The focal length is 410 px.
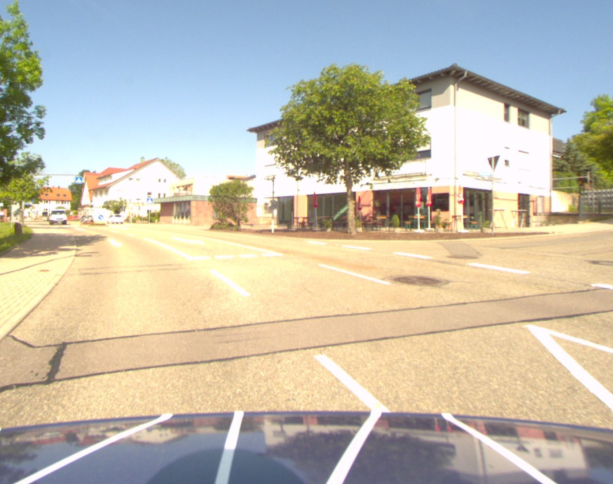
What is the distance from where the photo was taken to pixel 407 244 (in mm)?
18364

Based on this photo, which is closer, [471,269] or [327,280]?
[327,280]

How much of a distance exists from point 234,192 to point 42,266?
57.2 ft

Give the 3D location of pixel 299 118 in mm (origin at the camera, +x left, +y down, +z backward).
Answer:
(476, -5603, -18108)

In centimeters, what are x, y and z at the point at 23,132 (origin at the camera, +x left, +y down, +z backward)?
(933, -357, -1171)

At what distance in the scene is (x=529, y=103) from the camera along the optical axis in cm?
2961

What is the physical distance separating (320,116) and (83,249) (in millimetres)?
11747

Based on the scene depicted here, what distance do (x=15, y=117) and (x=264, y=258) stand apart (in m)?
9.51

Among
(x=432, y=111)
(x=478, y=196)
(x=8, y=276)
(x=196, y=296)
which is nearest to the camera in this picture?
(x=196, y=296)

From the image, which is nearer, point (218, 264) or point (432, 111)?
point (218, 264)

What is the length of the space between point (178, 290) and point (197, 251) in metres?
7.42

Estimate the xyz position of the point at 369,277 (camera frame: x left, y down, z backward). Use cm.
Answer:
(-139, 82, -1030)

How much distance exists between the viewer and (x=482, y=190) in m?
26.0

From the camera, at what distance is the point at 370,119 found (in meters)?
20.9

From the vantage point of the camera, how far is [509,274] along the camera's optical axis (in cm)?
1083

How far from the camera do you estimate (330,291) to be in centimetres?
851

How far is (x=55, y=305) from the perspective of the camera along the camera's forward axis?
6.62m

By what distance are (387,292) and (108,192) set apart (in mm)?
76537

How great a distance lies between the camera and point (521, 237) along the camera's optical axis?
63.9 ft

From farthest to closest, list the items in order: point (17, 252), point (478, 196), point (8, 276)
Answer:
1. point (478, 196)
2. point (17, 252)
3. point (8, 276)

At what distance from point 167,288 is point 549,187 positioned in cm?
3159

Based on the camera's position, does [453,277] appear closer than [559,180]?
Yes

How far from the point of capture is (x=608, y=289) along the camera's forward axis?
9243 millimetres
